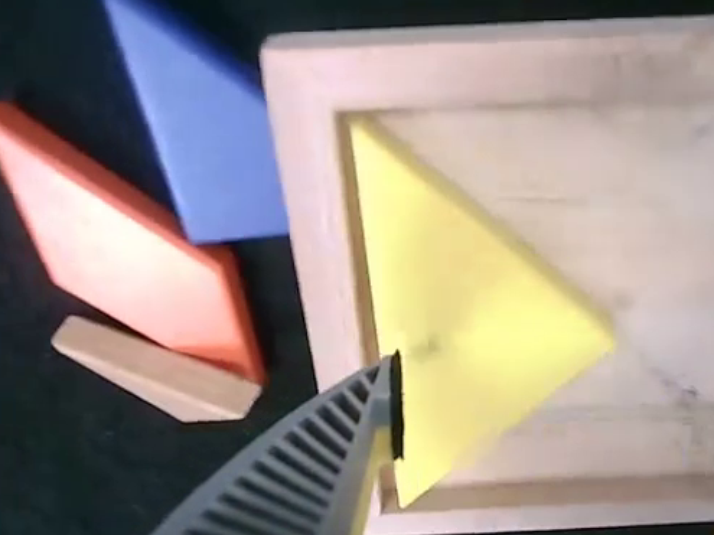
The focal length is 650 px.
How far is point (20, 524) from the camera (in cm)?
18.3
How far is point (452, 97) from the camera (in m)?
0.110
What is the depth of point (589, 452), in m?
0.161
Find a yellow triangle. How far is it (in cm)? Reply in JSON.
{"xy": [465, 330], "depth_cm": 13.1}
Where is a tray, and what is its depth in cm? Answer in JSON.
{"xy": [300, 228], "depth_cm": 12.1}
